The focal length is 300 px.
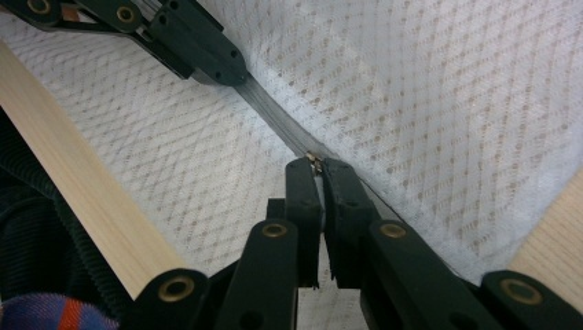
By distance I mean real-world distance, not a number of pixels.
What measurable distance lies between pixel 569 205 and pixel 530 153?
2.3 cm

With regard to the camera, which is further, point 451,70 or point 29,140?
point 29,140

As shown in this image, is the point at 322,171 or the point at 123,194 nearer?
the point at 322,171

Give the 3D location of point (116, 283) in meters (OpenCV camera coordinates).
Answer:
(-0.089, 0.061, 0.151)

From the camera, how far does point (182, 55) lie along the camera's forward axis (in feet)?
0.38

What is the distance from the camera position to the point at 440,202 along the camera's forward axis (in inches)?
4.65

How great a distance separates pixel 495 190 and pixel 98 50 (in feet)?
0.66

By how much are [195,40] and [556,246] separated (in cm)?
15.6

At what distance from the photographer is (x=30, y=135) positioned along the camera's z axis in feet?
0.54

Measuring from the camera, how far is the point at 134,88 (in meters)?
0.15

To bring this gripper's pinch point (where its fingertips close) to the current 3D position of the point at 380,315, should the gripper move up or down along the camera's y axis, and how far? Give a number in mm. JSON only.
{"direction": "down", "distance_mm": 26}

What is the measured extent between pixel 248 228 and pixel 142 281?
60 millimetres

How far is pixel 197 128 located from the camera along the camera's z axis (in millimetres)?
143

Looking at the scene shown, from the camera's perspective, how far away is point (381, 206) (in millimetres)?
122

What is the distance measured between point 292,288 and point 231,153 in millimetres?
94

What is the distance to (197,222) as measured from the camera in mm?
137

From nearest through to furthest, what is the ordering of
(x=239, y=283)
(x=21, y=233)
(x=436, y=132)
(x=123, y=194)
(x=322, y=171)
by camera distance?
(x=239, y=283)
(x=322, y=171)
(x=436, y=132)
(x=123, y=194)
(x=21, y=233)

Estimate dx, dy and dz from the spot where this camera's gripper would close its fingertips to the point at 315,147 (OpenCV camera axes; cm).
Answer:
(0.2, -1.4, 1.8)

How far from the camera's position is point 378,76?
128 millimetres

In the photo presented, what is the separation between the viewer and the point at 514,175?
114 millimetres

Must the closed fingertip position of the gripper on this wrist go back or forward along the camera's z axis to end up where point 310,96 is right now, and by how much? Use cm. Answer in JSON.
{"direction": "forward", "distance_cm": 2.1}

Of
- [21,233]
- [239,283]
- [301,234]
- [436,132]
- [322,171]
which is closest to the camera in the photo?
[239,283]

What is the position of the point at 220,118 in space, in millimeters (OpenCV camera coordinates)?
(-33, -22, 142)

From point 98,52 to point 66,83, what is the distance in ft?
0.08

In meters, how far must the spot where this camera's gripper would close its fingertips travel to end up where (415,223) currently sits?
0.04

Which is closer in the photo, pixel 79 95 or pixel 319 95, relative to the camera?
pixel 319 95

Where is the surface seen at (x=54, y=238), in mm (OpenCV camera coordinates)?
(-155, 49, 195)
